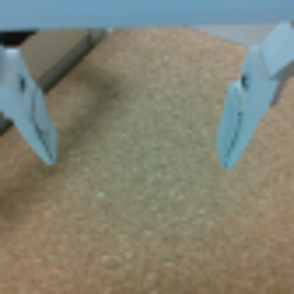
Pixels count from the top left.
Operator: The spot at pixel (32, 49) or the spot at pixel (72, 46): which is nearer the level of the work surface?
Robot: the spot at pixel (72, 46)
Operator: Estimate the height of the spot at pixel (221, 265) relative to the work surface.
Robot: about 0.000 m
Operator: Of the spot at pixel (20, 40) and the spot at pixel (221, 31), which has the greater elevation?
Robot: the spot at pixel (20, 40)
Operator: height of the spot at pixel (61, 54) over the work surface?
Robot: about 0.020 m
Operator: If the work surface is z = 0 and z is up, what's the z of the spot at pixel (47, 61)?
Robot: about 0.024 m
